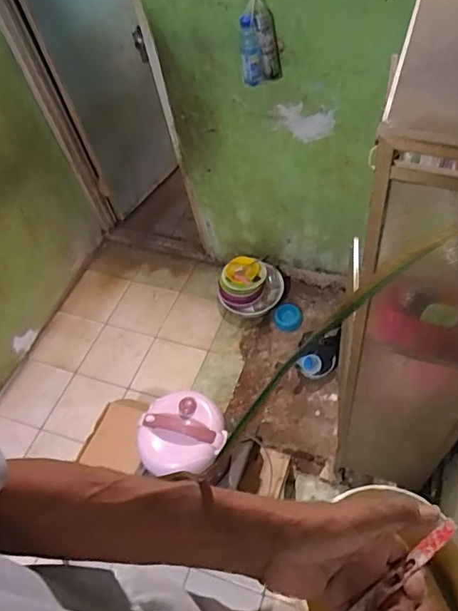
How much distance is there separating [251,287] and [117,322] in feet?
2.57

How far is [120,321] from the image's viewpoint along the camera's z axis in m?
2.77

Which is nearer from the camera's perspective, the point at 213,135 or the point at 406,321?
the point at 406,321

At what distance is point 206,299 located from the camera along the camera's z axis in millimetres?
2769

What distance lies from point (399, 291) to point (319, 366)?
1357 millimetres

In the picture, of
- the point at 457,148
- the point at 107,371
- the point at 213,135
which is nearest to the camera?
the point at 457,148

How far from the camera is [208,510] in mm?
348

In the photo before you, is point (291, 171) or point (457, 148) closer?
point (457, 148)

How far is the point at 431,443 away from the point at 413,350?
1.689 ft

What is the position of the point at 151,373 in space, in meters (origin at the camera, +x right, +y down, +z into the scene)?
(-0.392, 0.351, 2.613)

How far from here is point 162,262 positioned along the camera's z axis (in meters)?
2.91

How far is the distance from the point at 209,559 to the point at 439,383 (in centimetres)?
93.3

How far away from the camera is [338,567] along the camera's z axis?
0.36m

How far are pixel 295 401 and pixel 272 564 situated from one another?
1.96 metres

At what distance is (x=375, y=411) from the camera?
55.76 inches

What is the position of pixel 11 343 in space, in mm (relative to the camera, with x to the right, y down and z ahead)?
(-1062, 180, 2526)

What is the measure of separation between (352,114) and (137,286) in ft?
5.37

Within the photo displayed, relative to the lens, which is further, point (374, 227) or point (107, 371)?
point (107, 371)

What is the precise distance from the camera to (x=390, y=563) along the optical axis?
37.0 cm

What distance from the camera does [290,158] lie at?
77.25 inches

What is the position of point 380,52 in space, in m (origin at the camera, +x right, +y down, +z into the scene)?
(0.545, -0.905, 1.618)

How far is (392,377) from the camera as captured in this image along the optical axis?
1.23 meters

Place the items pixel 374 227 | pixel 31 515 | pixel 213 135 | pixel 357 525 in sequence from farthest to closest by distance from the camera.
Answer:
pixel 213 135 → pixel 374 227 → pixel 31 515 → pixel 357 525
